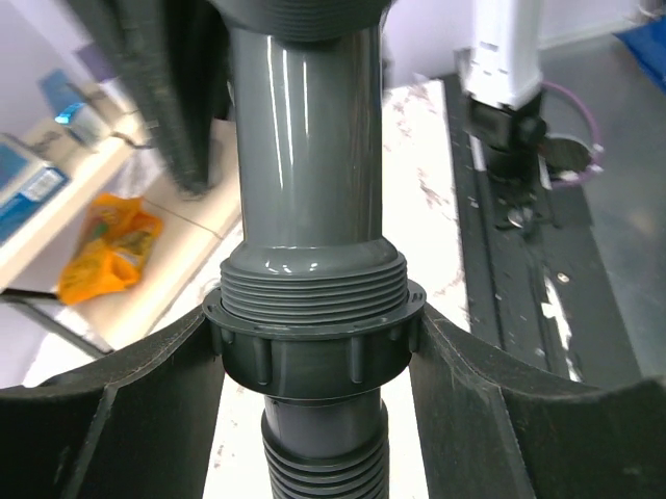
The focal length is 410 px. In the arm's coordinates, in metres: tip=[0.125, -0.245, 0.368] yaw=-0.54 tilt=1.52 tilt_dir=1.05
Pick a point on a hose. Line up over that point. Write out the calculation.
Hose: at (323, 468)
Where the gripper would land: (318, 305)
Offset right in the picture: about -0.002 m
Offset up in the picture: about -0.051 m
Picture right, in the arm's axes = (cos(yaw), sin(yaw)) = (cos(-0.54), sin(-0.54)) = (0.858, -0.514)
Picture up, in the arm's axes = (-sin(yaw), cos(yaw)) = (0.514, 0.858)
Move = offset right * picture right + offset up * picture up = -0.002 * (0.858, -0.514) + (-0.051) * (0.514, 0.858) = (-0.028, -0.043) m
Goal = tip + move = (0.125, -0.245) + (-0.028, -0.043) = (0.097, -0.288) m
Length of the move = sqrt((-0.028)^2 + (-0.043)^2) = 0.051 m
Already lined up (within 0.02 m)? 0.051 >= 0.02, so no
